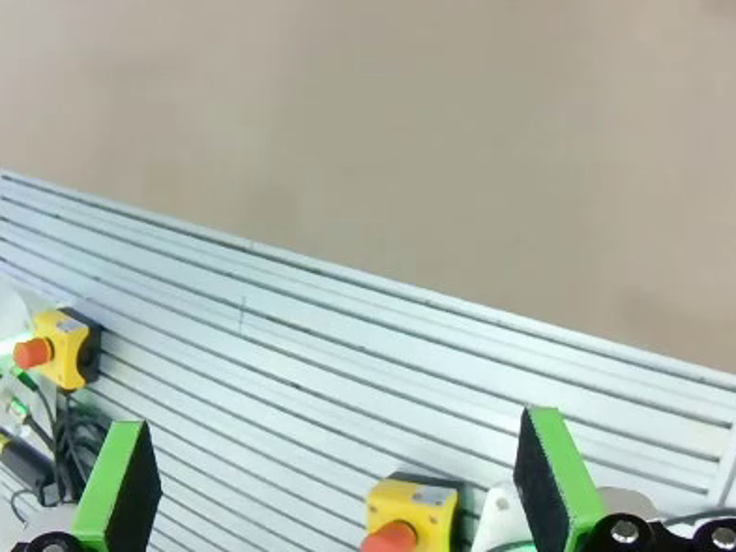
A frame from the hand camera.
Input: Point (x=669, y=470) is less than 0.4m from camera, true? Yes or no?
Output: No.
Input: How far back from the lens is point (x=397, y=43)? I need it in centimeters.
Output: About 42.1cm from the camera.
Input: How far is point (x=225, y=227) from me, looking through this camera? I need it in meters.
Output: 0.510m, roughly.
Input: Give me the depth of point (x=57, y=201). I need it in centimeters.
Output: About 82.0cm.
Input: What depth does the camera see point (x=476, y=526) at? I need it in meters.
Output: I'd estimate 0.589m.
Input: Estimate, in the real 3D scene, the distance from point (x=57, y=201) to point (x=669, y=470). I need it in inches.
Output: My estimate is 30.2in.
